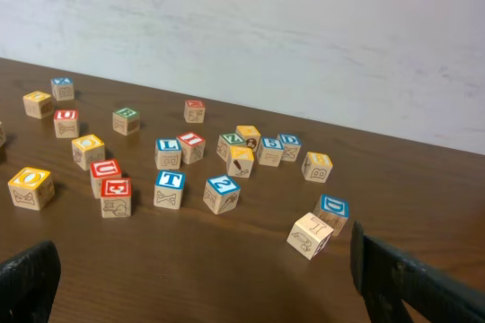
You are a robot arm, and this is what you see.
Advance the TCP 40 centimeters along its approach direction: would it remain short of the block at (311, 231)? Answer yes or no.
No.

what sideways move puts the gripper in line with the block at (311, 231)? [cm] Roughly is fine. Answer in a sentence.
Lining my fingers up with the block at (311, 231) takes a sideways move of 11 centimeters right.

